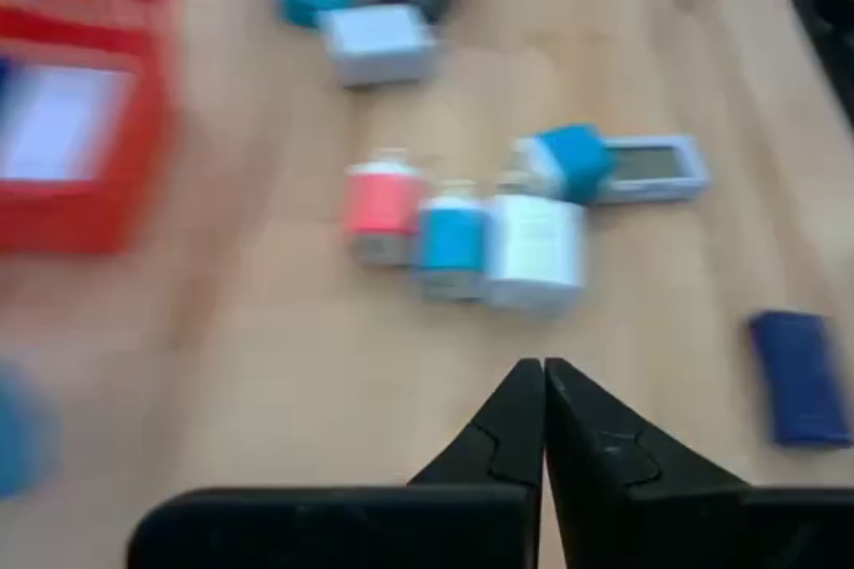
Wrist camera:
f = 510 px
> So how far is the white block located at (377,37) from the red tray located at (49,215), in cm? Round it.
Roughly 16cm in a straight line.
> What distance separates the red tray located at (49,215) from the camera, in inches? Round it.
About 7in.
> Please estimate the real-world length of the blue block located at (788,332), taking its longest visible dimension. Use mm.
It's 62mm long.
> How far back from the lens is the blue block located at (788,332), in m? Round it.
The blue block located at (788,332) sits about 0.24m away.
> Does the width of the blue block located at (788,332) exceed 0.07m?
no
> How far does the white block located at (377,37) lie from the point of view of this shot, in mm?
263mm, roughly.
